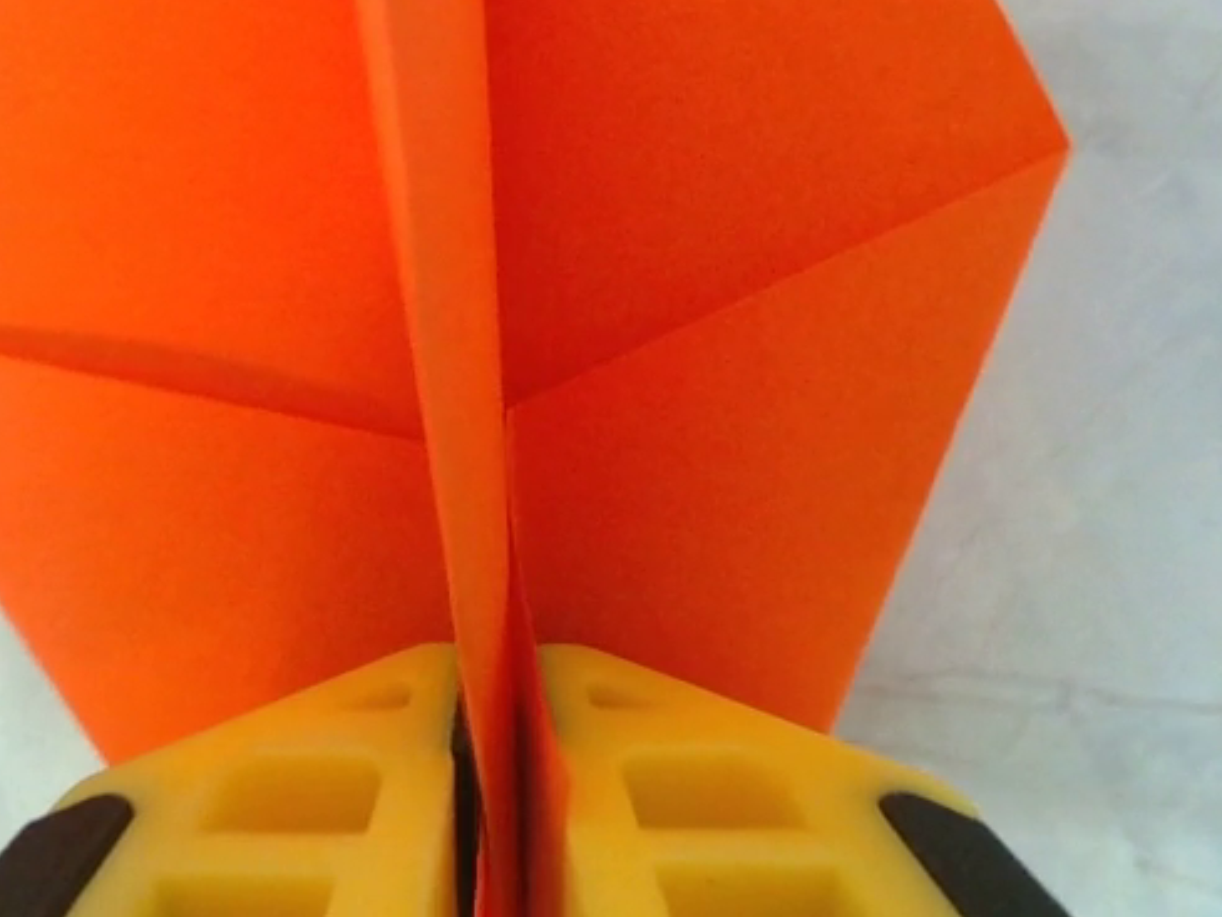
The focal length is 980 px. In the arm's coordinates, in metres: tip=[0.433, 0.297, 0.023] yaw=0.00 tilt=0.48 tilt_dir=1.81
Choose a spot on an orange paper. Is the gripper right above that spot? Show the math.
Orange paper: pixel (284, 43)
Where the gripper would land: (500, 694)
Offset right in the picture ≈ -0.016 m
Offset up in the picture ≈ 0.059 m
Picture right, in the arm's axes = (cos(yaw), sin(yaw)) = (cos(0.00), sin(0.00)) = (1.000, 0.000)
Picture up, in the arm's axes = (-sin(yaw), cos(yaw)) = (0.000, 1.000)
Move = offset right * picture right + offset up * picture up = -0.016 * (1.000, 0.000) + 0.059 * (0.000, 1.000) = (-0.016, 0.059) m
Target = tip + move = (0.433, 0.297) + (-0.016, 0.059) = (0.417, 0.356) m
Distance to move = sqrt((-0.016)^2 + 0.059^2) = 0.061 m
Lined up (within 0.02 m)? 0.061 >= 0.02, so no
